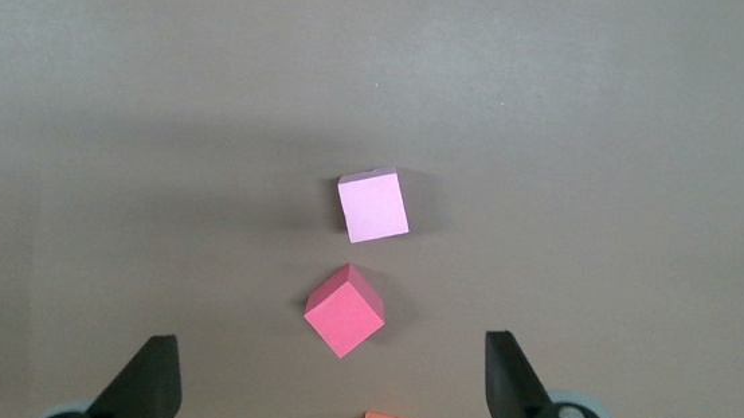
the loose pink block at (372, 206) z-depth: 0.513 metres
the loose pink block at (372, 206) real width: 0.061 metres
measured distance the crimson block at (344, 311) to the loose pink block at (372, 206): 0.111 metres
